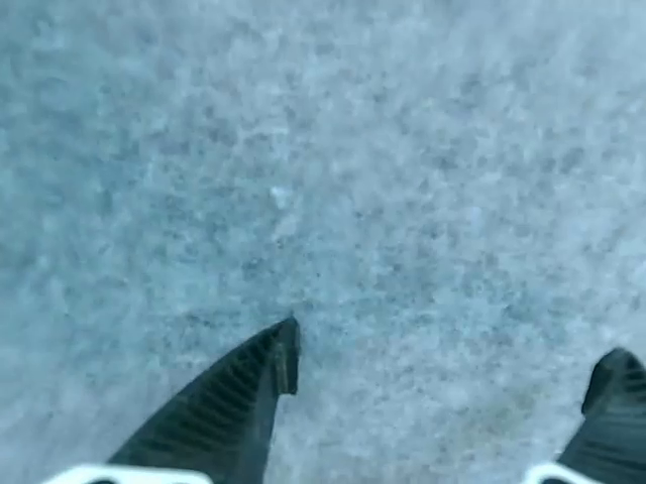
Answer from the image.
depth of point [29, 307] = 11.1 centimetres
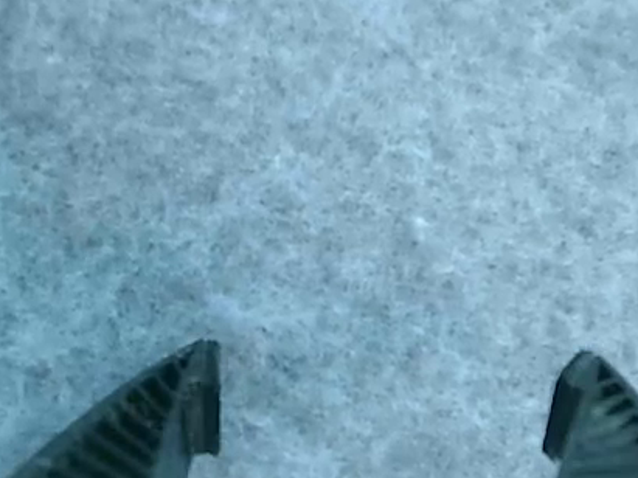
depth of point [106, 413] = 9.9 centimetres
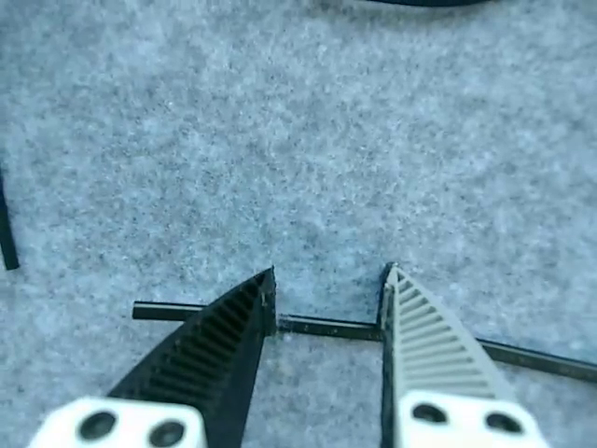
depth of point [139, 218] = 13.6 centimetres
